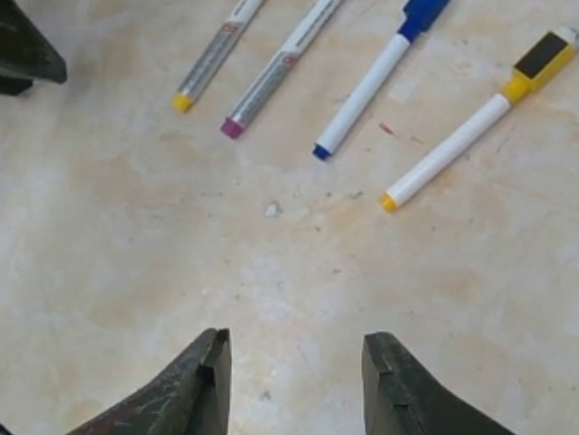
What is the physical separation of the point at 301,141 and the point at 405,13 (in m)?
0.083

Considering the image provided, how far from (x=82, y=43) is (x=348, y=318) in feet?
0.844

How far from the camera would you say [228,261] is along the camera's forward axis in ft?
1.135

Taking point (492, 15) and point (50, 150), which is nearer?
point (492, 15)

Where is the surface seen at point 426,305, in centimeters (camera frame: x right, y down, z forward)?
(5.9, 3.8, 29.7)

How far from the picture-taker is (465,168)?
0.312m

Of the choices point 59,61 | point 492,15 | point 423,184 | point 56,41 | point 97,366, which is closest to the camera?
point 423,184

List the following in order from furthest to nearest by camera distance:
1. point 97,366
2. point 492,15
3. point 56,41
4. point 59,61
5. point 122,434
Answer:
1. point 56,41
2. point 59,61
3. point 97,366
4. point 492,15
5. point 122,434

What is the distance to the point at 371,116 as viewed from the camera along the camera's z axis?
13.44 inches

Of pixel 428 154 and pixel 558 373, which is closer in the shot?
pixel 558 373

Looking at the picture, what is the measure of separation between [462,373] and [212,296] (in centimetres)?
12.7

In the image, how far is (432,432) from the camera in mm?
90

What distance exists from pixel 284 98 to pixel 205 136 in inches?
1.88

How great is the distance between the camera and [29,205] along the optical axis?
417mm

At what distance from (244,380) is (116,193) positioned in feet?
0.447

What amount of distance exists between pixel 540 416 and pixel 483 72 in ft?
0.516

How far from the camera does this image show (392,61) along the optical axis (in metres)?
0.339

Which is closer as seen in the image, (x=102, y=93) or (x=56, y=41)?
(x=102, y=93)

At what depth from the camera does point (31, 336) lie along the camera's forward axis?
1.252 feet

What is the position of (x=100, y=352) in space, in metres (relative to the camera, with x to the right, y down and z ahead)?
(-0.097, 0.069, 0.359)

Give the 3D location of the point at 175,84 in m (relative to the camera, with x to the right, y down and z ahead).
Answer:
(-0.064, -0.074, 0.401)

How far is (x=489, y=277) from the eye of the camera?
0.953 feet

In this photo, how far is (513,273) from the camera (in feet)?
0.941
